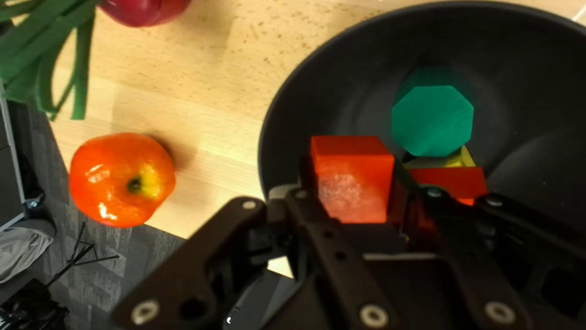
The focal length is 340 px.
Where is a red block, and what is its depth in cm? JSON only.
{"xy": [353, 158], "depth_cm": 14.7}
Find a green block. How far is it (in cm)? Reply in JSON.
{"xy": [432, 115], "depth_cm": 16.2}
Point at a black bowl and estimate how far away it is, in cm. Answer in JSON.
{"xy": [542, 101], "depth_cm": 16.6}
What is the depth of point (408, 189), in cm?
13.5
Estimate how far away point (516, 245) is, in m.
0.110
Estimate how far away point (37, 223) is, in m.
2.252
